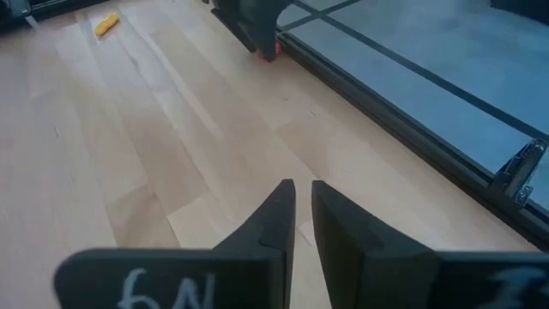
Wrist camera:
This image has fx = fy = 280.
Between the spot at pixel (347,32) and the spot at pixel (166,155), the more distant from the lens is the spot at pixel (347,32).
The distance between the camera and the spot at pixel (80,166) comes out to 303 mm.
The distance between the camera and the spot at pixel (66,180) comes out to 291 mm.
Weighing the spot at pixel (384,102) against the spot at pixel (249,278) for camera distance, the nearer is the spot at pixel (249,278).
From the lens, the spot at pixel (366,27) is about 2036 mm away.
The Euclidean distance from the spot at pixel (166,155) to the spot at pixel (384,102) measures 251 mm.
